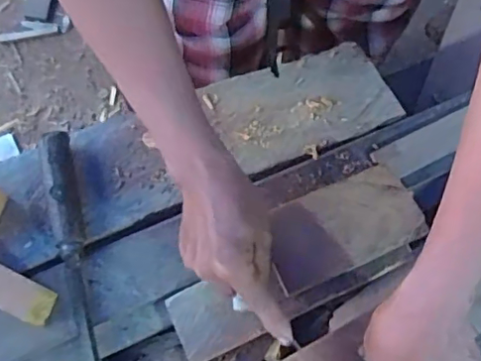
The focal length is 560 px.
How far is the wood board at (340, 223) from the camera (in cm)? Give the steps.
Edges: (271, 258), (413, 195)
Physical span ≈ 13.9 cm
Apparent span = √((413 − 271)² + (258 − 195)²) = 155 px
Depth = focal length × physical span ÷ apparent span = 560 × 13.9 ÷ 155 = 50.2 cm
